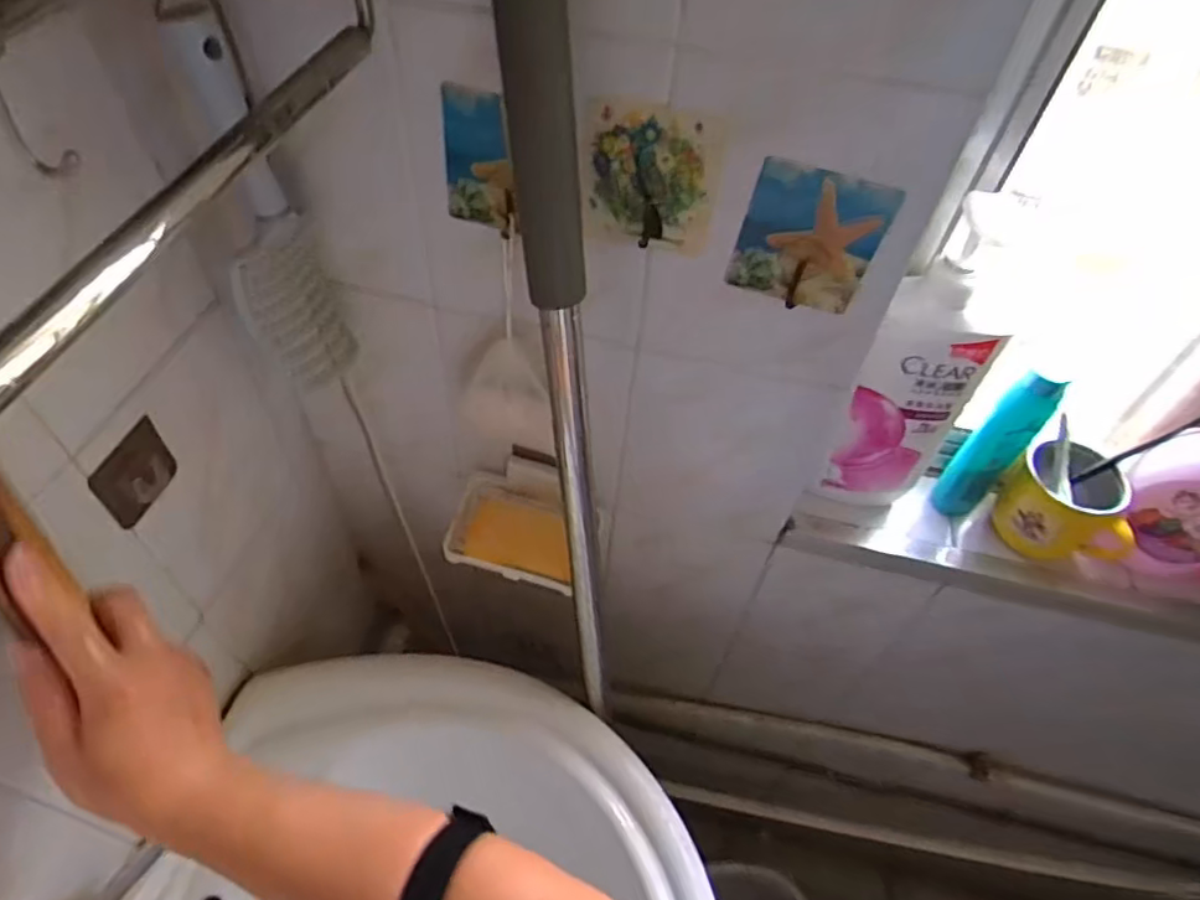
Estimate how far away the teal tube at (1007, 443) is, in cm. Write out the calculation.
Edge pixels: (1049, 379), (939, 513)
Physical span across the view ≈ 14.5 cm
Span in pixels = √((1049 - 939)² + (513 - 379)²) = 173 px
Focal length ≈ 720 px
Distance = focal length · physical span / span in pixels = 720 · 14.5 / 173 = 60.3 cm
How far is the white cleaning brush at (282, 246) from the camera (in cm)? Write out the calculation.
Edge pixels: (160, 0), (323, 386)
Physical span across the view ≈ 26.5 cm
Span in pixels = √((323 - 160)² + (386 - 0)²) = 419 px
Distance = focal length · physical span / span in pixels = 720 · 26.5 / 419 = 45.5 cm
